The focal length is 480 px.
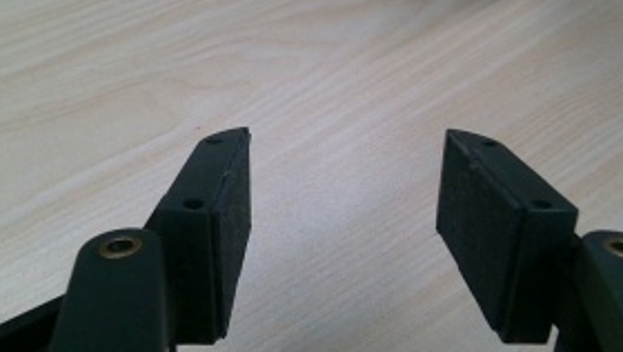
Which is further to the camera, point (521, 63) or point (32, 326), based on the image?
point (521, 63)

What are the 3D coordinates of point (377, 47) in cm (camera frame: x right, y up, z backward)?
(2.7, 5.3, -20.0)

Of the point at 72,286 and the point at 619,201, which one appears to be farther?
the point at 619,201

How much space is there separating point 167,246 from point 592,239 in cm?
6.6

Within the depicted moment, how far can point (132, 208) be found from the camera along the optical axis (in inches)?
6.38

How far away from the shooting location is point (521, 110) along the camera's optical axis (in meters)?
0.183

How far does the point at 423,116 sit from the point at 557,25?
0.081 metres

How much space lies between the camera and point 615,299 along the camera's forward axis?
0.060 meters

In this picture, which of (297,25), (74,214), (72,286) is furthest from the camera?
(297,25)

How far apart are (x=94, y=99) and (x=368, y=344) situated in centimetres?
13.5

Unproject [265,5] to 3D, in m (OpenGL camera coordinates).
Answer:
(-0.020, 0.076, -0.214)

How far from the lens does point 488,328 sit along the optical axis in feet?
0.460

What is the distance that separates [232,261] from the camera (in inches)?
3.57

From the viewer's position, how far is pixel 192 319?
0.083 metres

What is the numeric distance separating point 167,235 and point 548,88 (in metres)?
0.166

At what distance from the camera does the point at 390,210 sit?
0.161 metres

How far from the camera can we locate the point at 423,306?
5.68 inches

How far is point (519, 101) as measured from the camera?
185mm

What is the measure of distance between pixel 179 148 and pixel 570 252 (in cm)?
13.4

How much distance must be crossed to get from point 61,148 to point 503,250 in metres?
0.156

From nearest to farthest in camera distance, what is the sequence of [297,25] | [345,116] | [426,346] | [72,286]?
1. [72,286]
2. [426,346]
3. [345,116]
4. [297,25]

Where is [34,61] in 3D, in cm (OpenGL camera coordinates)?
(-11.3, 4.7, -19.7)

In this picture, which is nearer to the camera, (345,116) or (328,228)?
(328,228)
